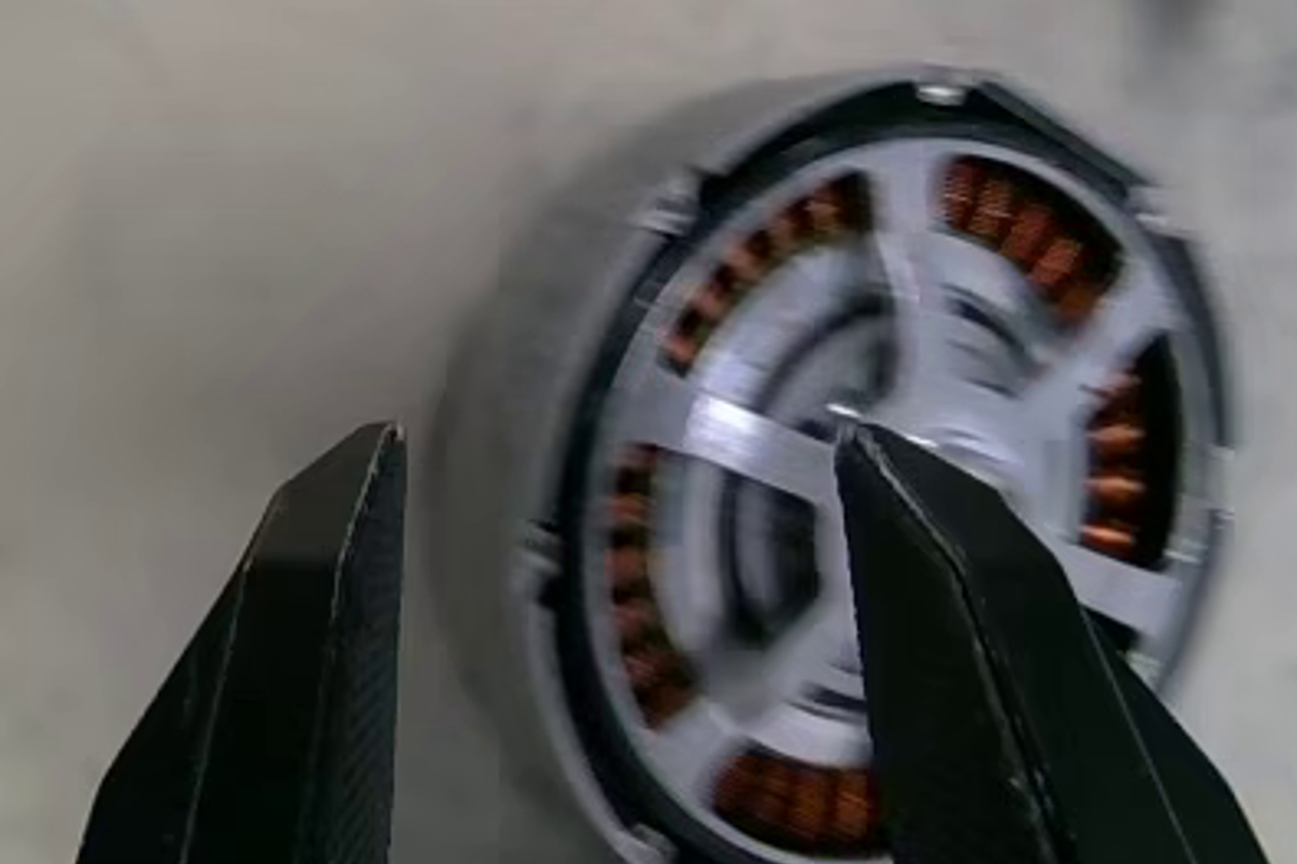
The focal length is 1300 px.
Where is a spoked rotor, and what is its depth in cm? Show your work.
Pixel: (766, 448)
Edge pixels: (544, 741), (1140, 181)
Size in the image = sqrt((1140 - 544)**2 + (741 - 181)**2) = 818 px
Real size ~ 8.4 cm
Depth = focal length * real size / size in the image = 1300 * 8.4 / 818 = 13.3 cm
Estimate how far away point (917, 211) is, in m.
0.131
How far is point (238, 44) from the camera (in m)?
0.127
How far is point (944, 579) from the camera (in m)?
0.081
